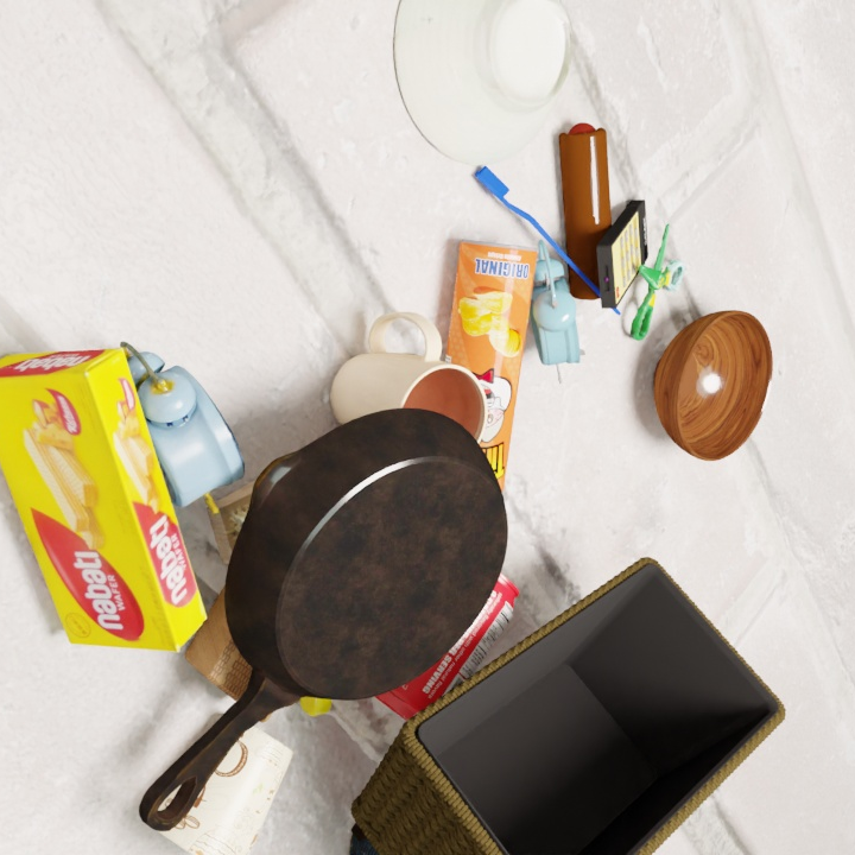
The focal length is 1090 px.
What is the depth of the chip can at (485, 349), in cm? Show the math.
Edges: (533, 249), (503, 488)
Real span across the line of sight ≈ 19.8 cm
Apparent span = √((533 − 503)² + (488 − 249)²) = 241 px
Distance = focal length × real span / apparent span = 1090 × 19.8 / 241 = 89.6 cm
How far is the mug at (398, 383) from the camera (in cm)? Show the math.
Edges: (329, 395), (485, 396)
Real span across the line of sight ≈ 11.7 cm
Apparent span = √((485 − 329)² + (396 − 395)²) = 156 px
Distance = focal length × real span / apparent span = 1090 × 11.7 / 156 = 81.8 cm
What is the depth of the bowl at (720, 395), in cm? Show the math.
Edges: (713, 312), (713, 460)
Real span across the line of sight ≈ 14.5 cm
Apparent span = 460 − 312 = 148 px
Distance = focal length × real span / apparent span = 1090 × 14.5 / 148 = 106.8 cm
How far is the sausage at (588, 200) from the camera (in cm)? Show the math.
Edges: (580, 123), (593, 299)
Real span across the line of sight ≈ 15.3 cm
Apparent span = √((593 − 580)² + (299 − 123)²) = 176 px
Distance = focal length × real span / apparent span = 1090 × 15.3 / 176 = 94.8 cm
